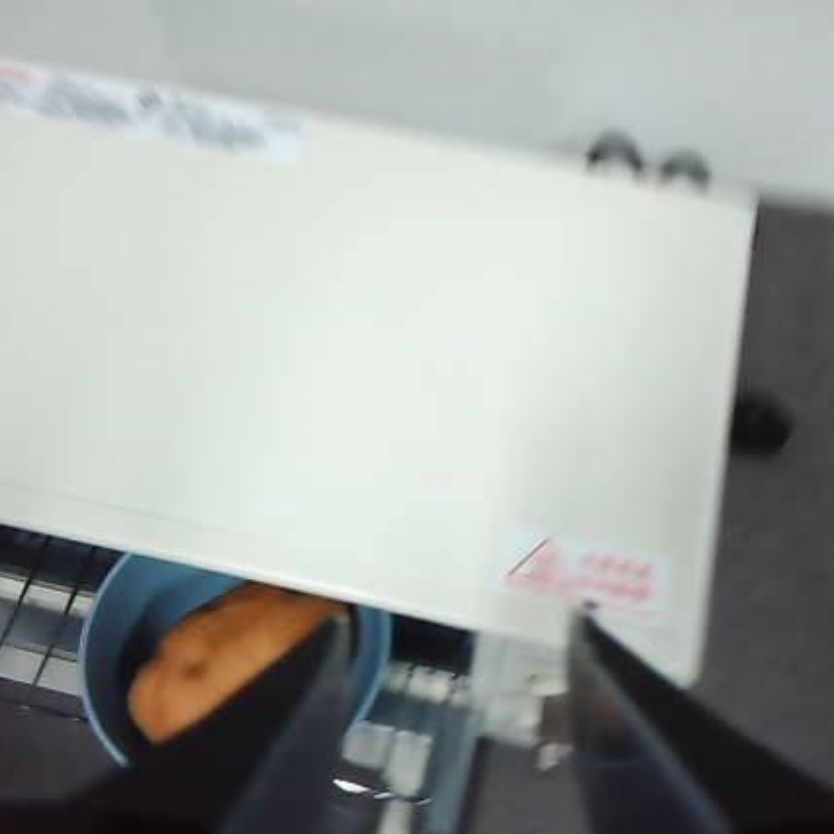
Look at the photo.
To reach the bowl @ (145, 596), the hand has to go left.
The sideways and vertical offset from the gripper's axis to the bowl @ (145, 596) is 14 centimetres to the left and 13 centimetres down.
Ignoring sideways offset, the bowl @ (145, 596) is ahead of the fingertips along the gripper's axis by 23 centimetres.
